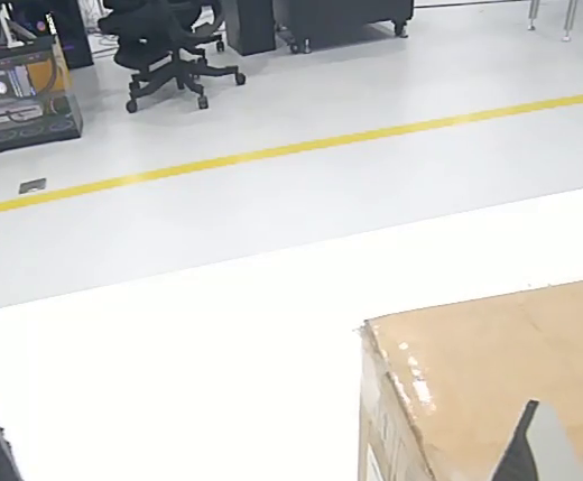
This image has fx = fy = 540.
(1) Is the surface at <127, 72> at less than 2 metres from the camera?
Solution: Nope.
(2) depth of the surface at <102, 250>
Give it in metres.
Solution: The camera is 1.89 metres from the surface at <102, 250>.
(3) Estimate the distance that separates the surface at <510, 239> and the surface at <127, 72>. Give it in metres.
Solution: 3.58 metres or so.
